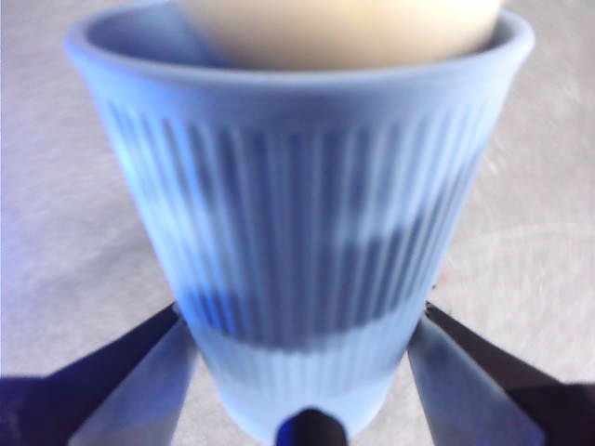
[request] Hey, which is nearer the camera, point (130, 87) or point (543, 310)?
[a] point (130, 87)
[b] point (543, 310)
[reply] a
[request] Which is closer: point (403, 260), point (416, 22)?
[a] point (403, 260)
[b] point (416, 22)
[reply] a
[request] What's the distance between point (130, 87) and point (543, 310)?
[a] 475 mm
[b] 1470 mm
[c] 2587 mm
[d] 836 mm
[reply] a
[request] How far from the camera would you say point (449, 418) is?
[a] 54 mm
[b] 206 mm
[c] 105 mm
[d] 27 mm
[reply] a
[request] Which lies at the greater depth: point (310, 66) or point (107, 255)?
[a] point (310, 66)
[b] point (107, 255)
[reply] b
